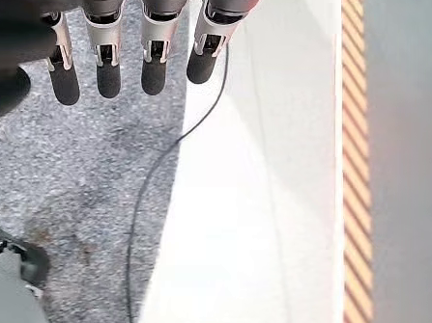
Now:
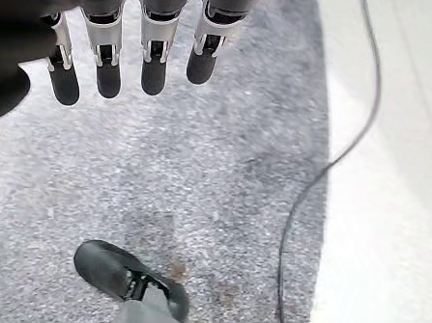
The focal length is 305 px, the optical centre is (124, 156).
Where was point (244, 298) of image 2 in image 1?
[102, 253]
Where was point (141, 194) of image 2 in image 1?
[6, 160]
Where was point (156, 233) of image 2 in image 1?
[20, 200]
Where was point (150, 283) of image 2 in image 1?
[6, 249]
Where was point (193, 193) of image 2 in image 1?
[62, 159]
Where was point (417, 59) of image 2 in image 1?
[255, 53]
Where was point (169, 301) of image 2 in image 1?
[25, 264]
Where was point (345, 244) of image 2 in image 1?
[186, 203]
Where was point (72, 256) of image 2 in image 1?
out of view
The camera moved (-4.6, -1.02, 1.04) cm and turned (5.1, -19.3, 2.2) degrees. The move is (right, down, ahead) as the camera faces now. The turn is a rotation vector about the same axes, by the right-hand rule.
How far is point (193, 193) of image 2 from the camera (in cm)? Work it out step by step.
Same point in image 1: (62, 159)
Lens distortion: small
Without the rotation = (62, 159) rotated by (-5.1, 19.3, -2.2) degrees = (167, 187)
Disparity in x = 167 - 193 = -26 px
Pixels from centre = 167 - 124 = 43 px
Depth = (focal length * move right - pixels from centre * move ahead) / disparity = (305 * (-4.6) - 43 * 1.04) / (-26) = (-1403 - 44.72) / (-26) = -1447.72 / (-26) = 55.7 cm
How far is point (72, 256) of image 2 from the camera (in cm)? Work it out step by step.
Same point in image 1: out of view, so can't triangulate
Depth ≈ 51.7 cm
